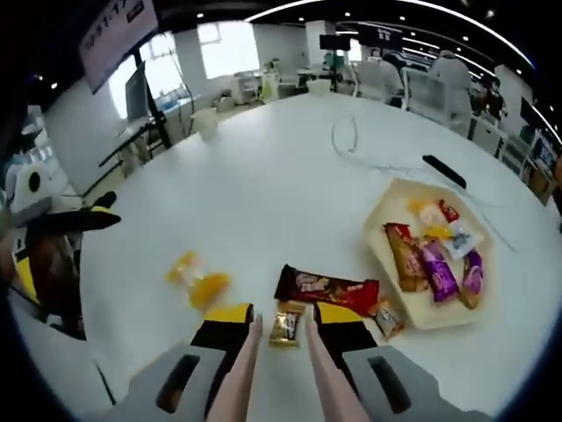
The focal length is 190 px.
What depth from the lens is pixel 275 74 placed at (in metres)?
2.70

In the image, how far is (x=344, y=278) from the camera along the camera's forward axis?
0.564 feet

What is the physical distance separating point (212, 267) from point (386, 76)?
6.628 feet

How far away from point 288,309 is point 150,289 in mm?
171

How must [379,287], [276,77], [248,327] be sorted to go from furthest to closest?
[276,77], [379,287], [248,327]

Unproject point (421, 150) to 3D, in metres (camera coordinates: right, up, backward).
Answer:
(0.332, 0.162, -0.336)

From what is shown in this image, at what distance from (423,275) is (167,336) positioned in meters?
0.27

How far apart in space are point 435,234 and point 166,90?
15.437 ft

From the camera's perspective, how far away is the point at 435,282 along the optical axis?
0.13 metres

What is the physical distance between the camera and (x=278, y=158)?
336 mm

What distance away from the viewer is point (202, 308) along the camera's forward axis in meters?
0.15

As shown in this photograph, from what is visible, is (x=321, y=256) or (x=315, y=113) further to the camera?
(x=315, y=113)

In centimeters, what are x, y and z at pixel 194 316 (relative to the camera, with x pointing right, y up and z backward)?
(-9.1, -10.0, -15.5)

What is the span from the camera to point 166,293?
0.565 ft

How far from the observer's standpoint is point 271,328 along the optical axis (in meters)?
0.14

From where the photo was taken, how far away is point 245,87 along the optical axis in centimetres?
344.2

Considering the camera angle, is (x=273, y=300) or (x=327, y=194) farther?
(x=327, y=194)
